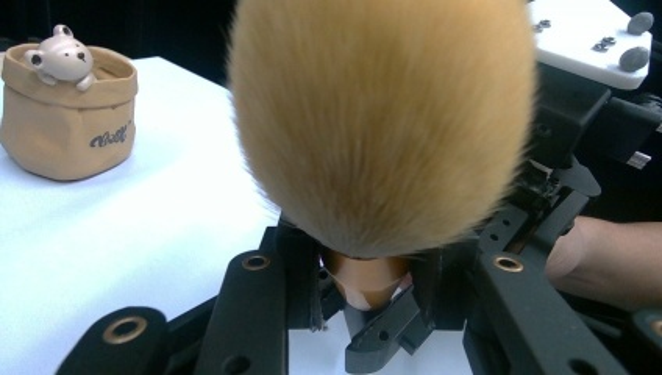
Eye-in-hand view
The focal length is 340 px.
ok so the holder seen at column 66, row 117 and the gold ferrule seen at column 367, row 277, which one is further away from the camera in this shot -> the holder
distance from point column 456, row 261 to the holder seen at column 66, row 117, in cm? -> approximately 26.1 cm
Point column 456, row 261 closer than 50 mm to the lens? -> no
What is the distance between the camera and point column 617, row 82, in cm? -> approximately 11.4 cm
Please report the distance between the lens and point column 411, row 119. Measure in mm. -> approximately 51 mm
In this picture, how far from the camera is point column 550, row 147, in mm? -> approximately 139 mm
